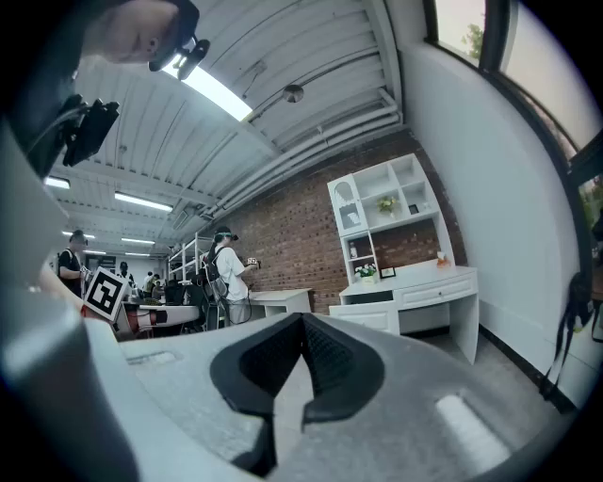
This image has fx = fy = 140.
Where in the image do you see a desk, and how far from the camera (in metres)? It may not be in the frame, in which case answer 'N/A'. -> 425,282, 0.7 metres
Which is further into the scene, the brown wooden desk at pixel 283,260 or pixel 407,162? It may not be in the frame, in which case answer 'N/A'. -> N/A
